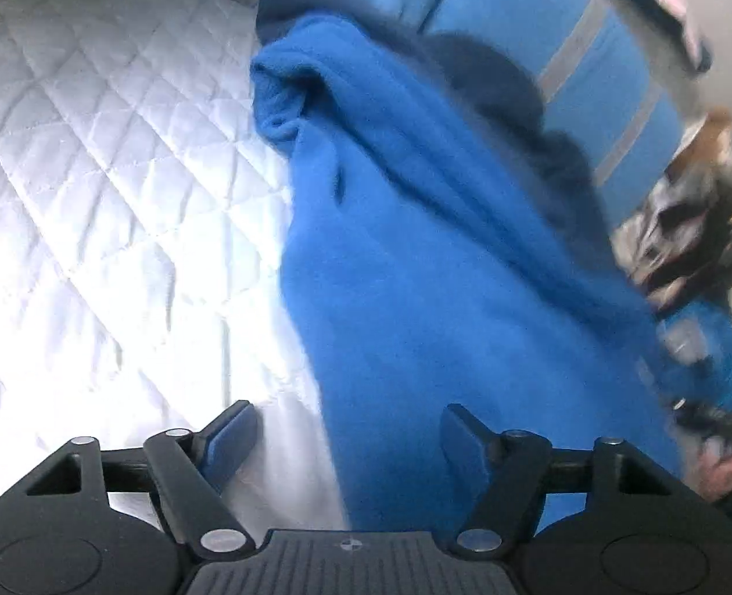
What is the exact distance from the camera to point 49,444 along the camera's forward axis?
0.329 ft

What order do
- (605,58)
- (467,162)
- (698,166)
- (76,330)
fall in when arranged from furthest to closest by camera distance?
(698,166) > (605,58) > (467,162) > (76,330)

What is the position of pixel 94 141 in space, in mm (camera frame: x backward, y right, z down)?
(-173, -134, -79)

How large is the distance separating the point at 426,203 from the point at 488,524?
23.9cm

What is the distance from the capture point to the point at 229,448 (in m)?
0.11

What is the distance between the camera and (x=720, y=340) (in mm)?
672

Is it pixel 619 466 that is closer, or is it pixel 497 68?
pixel 619 466

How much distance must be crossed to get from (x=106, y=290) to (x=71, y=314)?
1.8cm

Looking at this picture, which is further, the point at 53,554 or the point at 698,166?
the point at 698,166

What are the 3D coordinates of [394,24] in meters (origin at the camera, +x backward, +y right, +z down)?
(-0.308, 0.025, -0.228)

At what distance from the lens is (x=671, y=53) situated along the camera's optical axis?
58.4cm

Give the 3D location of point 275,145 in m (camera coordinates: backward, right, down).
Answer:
(-0.254, -0.056, -0.095)

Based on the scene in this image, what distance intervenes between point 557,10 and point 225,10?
0.40 m

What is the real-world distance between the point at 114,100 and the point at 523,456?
25.3cm

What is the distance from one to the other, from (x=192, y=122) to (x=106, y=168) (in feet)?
0.23

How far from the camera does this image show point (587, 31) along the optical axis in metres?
0.45

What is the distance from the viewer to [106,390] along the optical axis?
0.12m

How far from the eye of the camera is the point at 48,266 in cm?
13.0

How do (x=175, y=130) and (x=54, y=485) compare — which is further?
(x=175, y=130)

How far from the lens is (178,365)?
0.15 m

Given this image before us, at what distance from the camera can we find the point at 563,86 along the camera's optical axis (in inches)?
19.49

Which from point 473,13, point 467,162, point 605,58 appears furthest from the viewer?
point 605,58

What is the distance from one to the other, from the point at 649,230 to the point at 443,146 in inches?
27.24
